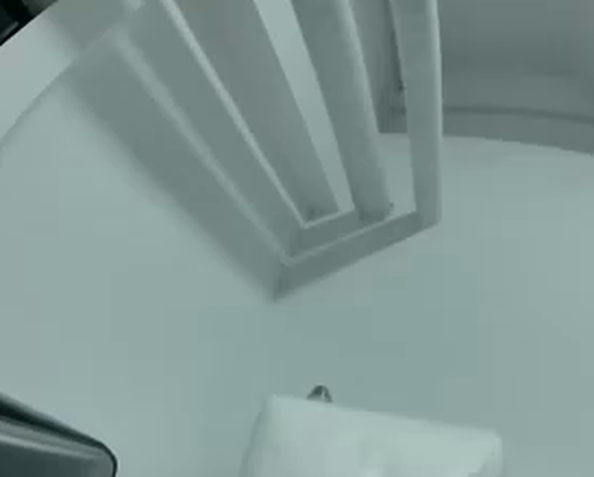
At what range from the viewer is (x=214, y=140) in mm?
974

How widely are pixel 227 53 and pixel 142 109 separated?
338mm

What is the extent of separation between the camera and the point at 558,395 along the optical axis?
2.164ft

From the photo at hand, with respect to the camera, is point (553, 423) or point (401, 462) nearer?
point (401, 462)

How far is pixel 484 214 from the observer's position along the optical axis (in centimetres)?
110.5

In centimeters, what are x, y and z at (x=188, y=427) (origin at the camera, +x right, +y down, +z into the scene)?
(-33.5, 52.6, 83.3)

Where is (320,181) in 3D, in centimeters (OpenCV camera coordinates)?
(8.8, -21.5, 128.0)

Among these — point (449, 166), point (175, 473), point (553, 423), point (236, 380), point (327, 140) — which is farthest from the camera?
point (449, 166)

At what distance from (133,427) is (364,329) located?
0.727 meters

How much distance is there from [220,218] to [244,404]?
60.2 centimetres

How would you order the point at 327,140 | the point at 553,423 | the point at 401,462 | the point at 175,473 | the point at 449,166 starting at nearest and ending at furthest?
1. the point at 401,462
2. the point at 553,423
3. the point at 175,473
4. the point at 327,140
5. the point at 449,166

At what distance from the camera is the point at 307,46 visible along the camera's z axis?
2.764ft

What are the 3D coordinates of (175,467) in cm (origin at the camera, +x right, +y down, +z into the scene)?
(-37.5, 62.3, 77.1)

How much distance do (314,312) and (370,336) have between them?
22.5 centimetres

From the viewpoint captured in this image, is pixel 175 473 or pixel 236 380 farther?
pixel 236 380

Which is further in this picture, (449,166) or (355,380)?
(449,166)

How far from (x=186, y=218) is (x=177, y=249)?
85 millimetres

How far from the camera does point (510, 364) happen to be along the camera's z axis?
0.764m

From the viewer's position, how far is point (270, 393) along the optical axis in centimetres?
99.3

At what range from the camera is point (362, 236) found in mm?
1241

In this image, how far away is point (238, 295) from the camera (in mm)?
1058

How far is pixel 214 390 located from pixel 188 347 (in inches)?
7.39

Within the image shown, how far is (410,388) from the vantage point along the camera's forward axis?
2.745ft
